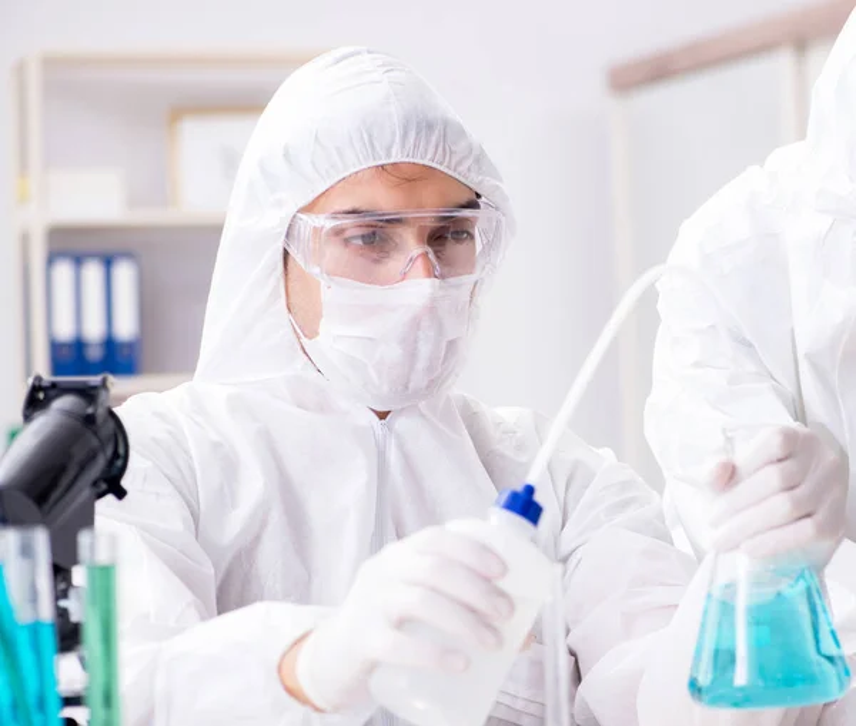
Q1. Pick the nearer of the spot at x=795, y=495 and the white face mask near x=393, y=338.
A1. spot at x=795, y=495

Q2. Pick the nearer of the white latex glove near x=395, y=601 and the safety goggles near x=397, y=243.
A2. white latex glove

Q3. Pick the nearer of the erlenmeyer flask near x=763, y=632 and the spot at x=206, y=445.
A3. erlenmeyer flask near x=763, y=632

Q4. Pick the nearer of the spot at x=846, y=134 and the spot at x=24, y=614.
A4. spot at x=24, y=614

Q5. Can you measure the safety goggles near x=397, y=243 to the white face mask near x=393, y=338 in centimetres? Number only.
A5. 8

